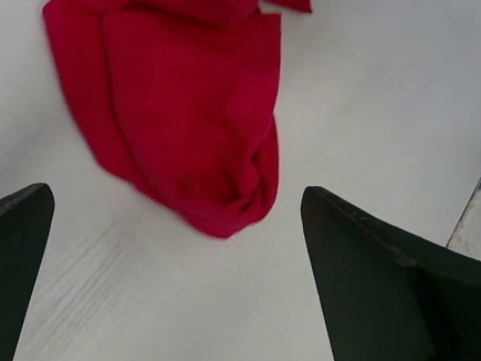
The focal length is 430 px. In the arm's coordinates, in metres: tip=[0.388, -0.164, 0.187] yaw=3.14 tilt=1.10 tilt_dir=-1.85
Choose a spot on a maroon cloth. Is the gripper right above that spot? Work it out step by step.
Maroon cloth: at (166, 49)
Spot straight below the gripper: (70, 201)
Error right in the image ≈ 0.050 m
Error up in the image ≈ 0.101 m
Image right, in the arm's axes = (cos(yaw), sin(yaw)) = (cos(3.14), sin(3.14)) = (-1.000, 0.002)
Image up, in the arm's axes = (-sin(yaw), cos(yaw)) = (-0.002, -1.000)
Move = error right · image right + error up · image up = 0.050 · (-1.000, 0.002) + 0.101 · (-0.002, -1.000) = (-0.050, -0.101) m
New position = tip + move = (0.388, -0.164) + (-0.050, -0.101) = (0.338, -0.265) m
Length of the move = √((-0.050)² + (-0.101)²) = 0.113 m
Lined up (within 0.02 m)? 0.113 ≥ 0.02, so no
